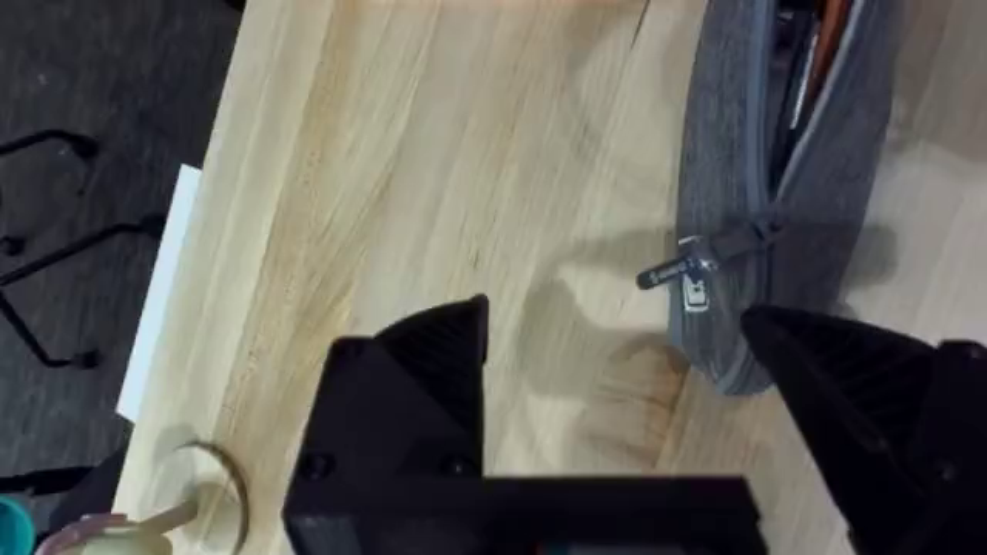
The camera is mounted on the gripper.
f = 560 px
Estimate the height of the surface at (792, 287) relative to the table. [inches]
It's 2.7 inches up.
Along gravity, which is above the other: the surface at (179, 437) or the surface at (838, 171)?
The surface at (838, 171) is higher.
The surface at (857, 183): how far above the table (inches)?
Its height is 1.3 inches.
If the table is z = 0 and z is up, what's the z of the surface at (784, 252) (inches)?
It's 3.1 inches up.
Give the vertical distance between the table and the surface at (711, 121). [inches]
Its height is 2.5 inches.
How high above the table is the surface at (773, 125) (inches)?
It's 3.4 inches up.
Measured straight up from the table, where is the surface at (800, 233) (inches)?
It's 2.8 inches up.
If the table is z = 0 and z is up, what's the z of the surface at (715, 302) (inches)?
It's 2.2 inches up.
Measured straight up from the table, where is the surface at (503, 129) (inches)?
Its height is 0.0 inches.
